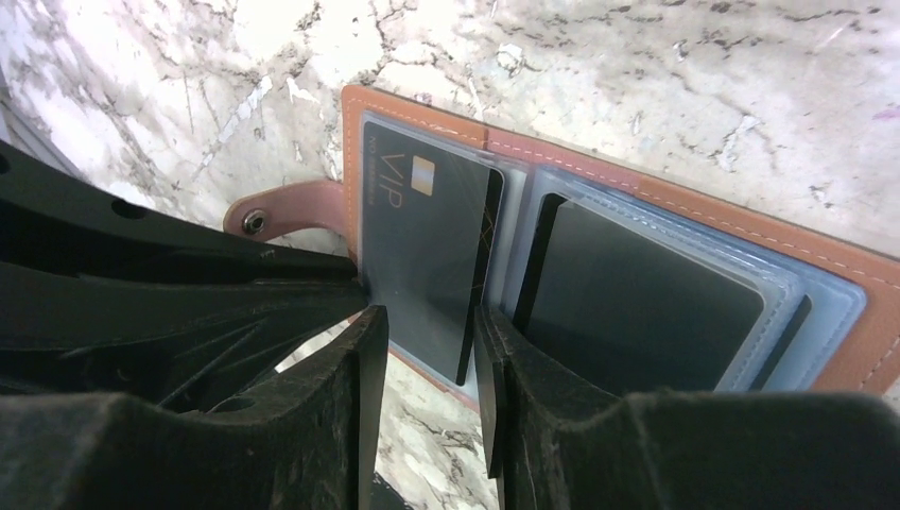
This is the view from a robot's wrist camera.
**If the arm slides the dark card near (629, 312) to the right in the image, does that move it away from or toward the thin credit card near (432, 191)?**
Away from.

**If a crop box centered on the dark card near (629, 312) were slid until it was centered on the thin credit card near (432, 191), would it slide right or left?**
Left.

